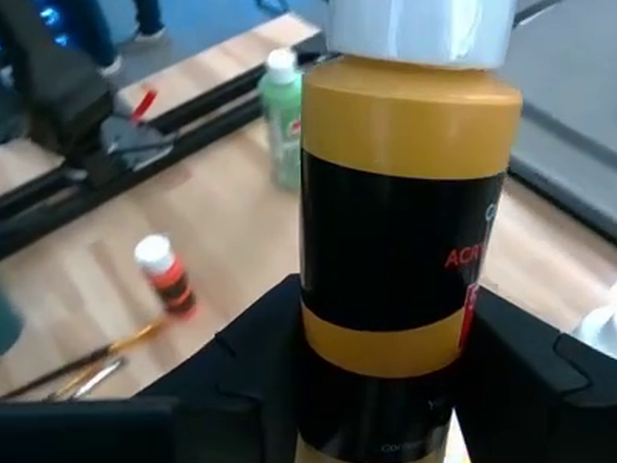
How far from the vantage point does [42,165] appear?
637 millimetres

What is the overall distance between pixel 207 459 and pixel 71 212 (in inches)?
23.45

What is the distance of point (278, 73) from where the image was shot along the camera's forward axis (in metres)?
0.48

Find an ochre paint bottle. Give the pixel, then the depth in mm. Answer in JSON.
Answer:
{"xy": [407, 202], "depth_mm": 67}

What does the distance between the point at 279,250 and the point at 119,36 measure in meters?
2.10

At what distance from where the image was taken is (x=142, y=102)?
652 millimetres

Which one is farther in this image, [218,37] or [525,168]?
[218,37]

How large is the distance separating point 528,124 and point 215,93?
5.082 feet

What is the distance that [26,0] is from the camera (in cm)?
44.5

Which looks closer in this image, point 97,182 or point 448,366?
point 448,366

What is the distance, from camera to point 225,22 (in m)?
2.33

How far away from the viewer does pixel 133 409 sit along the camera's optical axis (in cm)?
3.6

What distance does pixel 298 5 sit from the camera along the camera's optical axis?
249.4 centimetres

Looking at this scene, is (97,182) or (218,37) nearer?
(97,182)

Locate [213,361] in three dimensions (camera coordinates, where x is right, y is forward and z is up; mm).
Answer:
(-12, 68, -17)

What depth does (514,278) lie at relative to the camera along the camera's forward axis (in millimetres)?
500

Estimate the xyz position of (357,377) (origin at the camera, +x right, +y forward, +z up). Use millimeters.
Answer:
(8, 79, -23)

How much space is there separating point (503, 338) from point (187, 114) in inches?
25.01
